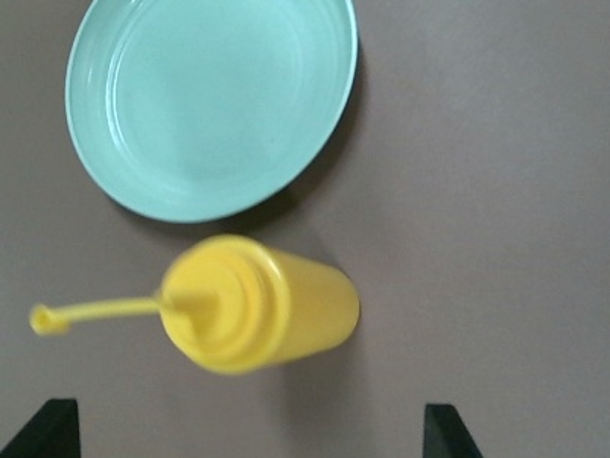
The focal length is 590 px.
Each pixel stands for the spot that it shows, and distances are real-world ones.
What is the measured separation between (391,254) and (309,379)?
0.08 m

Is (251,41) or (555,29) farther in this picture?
(251,41)

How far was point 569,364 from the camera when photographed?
0.30 m

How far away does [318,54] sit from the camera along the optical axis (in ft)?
1.16

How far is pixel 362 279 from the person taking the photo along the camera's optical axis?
33.5cm

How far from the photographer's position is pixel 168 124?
381 mm

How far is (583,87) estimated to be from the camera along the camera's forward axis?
0.32 m

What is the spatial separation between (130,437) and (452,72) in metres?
0.29

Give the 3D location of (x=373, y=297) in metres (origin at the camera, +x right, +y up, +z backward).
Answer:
(0.038, -0.038, -0.332)

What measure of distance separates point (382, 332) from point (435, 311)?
0.102ft

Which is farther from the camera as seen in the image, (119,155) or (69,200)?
(69,200)

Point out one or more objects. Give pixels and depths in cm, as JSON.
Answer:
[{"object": "mint green plate", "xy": [210, 63], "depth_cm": 37.9}, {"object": "yellow squeeze bottle", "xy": [262, 306], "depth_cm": 19.8}]

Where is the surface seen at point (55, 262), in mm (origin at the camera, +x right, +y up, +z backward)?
(-171, -23, -401)

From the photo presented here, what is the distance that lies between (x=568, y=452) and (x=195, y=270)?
21.2 cm

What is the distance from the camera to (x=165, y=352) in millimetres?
366

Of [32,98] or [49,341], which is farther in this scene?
[32,98]

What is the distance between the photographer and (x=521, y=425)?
0.987ft

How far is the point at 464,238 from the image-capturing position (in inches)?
12.68
